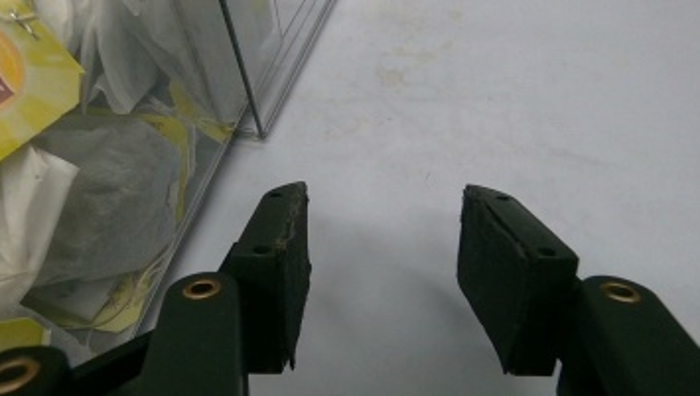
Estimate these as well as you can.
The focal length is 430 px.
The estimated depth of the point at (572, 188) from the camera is 5 in.
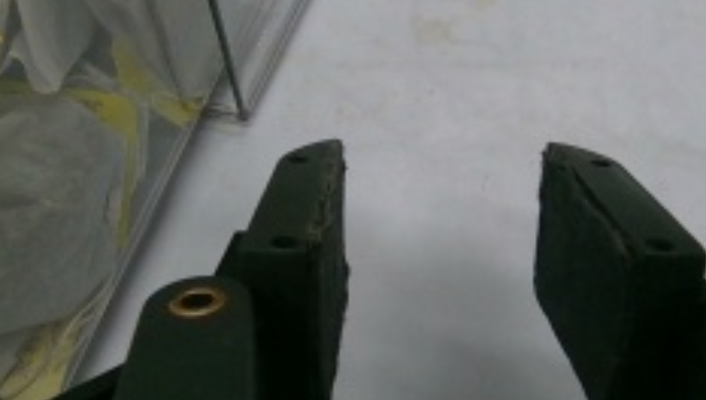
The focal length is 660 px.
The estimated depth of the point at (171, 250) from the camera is 5 in.
